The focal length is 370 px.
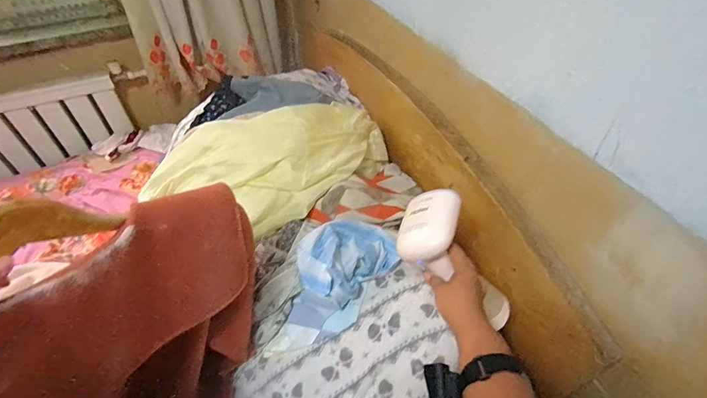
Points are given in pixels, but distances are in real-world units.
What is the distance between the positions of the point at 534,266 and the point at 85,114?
1615mm

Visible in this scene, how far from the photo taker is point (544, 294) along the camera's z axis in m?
0.703

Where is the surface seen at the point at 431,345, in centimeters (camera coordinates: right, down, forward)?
(14.6, 27.4, 69.3)

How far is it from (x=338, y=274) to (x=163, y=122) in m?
1.202

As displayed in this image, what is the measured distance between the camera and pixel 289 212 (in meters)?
0.827

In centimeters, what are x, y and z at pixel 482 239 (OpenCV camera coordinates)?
(29.8, 9.4, 85.9)

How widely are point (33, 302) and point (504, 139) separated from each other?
2.710 feet

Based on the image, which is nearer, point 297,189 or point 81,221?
point 81,221

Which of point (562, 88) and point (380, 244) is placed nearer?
point (562, 88)

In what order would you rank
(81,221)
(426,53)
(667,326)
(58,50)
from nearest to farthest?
1. (81,221)
2. (667,326)
3. (426,53)
4. (58,50)

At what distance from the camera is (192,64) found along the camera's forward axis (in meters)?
1.423

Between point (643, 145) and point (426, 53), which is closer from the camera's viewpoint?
point (643, 145)

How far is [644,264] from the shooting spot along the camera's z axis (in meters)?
0.552

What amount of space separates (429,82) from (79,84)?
1.294 meters

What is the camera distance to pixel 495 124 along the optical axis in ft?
2.687

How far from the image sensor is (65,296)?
1.247 feet

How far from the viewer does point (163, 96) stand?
1486 millimetres

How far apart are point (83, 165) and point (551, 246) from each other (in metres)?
1.561

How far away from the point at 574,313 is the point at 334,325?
441mm

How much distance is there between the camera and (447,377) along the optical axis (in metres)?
0.474

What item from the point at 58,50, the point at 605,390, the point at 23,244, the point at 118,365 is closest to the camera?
the point at 23,244

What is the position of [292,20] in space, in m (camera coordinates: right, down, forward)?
(-0.266, -0.775, 1.619)

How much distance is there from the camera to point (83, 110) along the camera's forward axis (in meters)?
1.418
